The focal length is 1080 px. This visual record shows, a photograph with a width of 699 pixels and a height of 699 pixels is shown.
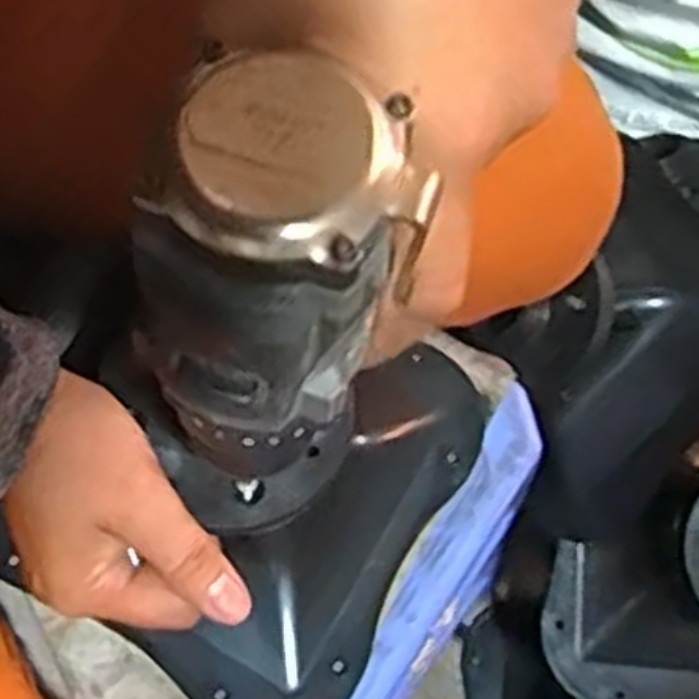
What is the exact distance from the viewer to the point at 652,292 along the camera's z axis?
0.581 m

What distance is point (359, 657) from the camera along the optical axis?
44.7 cm

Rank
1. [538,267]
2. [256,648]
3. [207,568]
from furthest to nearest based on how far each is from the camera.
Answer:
[538,267]
[256,648]
[207,568]

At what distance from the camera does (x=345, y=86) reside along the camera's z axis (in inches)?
8.29

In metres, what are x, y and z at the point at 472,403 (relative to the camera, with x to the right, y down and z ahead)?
(0.053, 0.023, 0.495)

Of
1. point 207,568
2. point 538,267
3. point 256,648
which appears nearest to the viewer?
point 207,568

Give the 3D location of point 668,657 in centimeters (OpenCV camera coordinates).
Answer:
(17.1, 16.8, 63.1)

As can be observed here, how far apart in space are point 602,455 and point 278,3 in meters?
0.444

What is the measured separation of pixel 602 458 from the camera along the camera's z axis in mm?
618

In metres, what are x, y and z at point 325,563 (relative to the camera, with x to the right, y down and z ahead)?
(-0.011, 0.087, 0.447)

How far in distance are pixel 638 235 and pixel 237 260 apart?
0.420 meters

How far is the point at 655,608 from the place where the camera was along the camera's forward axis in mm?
622

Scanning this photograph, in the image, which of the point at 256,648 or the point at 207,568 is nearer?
the point at 207,568

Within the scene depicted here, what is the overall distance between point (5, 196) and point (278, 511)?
19.9 centimetres

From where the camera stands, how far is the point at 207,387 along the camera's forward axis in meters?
0.237

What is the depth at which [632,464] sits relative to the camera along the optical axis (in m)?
0.613

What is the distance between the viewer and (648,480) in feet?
2.004

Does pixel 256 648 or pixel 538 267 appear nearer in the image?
pixel 256 648

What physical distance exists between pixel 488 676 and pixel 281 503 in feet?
1.142

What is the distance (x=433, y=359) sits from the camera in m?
0.497

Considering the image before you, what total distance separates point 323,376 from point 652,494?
40.9 cm

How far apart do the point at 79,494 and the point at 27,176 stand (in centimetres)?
17.5
